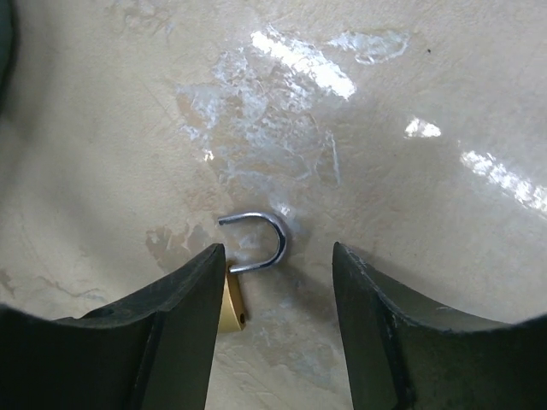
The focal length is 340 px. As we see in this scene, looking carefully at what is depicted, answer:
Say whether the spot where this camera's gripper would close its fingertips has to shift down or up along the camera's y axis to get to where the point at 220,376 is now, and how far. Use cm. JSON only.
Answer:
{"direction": "down", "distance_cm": 7.8}

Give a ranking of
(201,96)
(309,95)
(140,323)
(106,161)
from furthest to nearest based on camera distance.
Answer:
(106,161) → (201,96) → (309,95) → (140,323)

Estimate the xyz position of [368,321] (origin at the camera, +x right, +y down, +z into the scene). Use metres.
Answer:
(0.023, 0.029, 0.086)

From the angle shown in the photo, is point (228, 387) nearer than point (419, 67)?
No

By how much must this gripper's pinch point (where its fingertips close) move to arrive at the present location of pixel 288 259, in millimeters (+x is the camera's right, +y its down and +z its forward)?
(5, 6, 18)

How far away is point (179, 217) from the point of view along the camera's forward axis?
0.619ft

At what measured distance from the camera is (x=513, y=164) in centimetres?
12.8

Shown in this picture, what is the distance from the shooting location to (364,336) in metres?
0.09

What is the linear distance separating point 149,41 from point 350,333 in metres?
0.18

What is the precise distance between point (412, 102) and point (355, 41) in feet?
0.12

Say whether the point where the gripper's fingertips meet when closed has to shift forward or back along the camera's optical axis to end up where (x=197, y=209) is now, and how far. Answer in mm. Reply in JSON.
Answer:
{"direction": "forward", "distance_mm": 34}

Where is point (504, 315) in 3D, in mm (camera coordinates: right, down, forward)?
(92, 43, 136)

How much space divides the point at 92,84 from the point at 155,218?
0.09 meters

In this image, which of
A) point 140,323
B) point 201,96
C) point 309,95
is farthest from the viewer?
point 201,96

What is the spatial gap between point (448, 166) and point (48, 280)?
0.869 ft

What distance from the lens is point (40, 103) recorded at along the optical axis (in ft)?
0.71

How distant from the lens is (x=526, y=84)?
0.12 meters

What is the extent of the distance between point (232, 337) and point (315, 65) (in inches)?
5.79

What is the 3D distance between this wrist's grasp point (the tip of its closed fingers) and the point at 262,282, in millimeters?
33

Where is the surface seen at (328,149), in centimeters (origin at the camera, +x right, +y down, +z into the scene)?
(2.2, -2.8, 15.3)

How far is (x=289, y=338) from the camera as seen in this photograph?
0.569 ft

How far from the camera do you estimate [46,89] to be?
0.21 m

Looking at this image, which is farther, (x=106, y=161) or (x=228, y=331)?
(x=106, y=161)

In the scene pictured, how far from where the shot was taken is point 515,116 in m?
0.13

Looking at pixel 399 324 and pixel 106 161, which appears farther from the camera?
pixel 106 161

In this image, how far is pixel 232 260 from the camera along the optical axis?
180mm

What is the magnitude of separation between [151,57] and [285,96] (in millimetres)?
82
